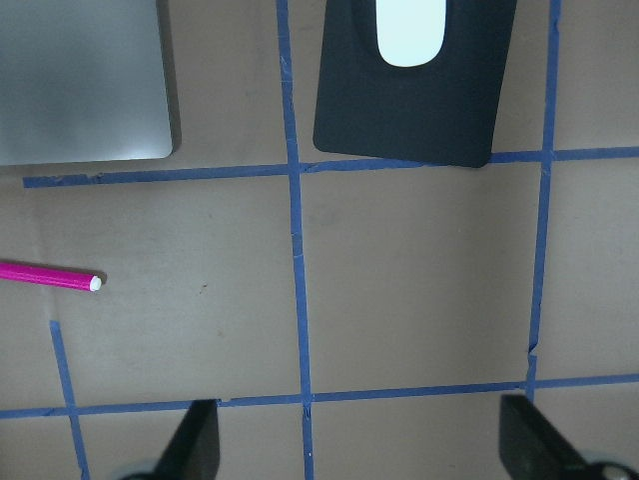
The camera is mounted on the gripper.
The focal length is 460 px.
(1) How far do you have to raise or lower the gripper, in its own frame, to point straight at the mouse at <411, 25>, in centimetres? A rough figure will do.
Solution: 22 centimetres up
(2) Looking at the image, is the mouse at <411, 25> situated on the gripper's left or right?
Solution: Right
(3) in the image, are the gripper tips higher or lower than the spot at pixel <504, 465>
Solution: Higher
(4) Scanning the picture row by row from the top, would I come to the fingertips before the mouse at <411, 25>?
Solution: No
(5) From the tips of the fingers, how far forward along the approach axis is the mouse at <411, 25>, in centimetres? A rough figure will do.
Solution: 26 centimetres
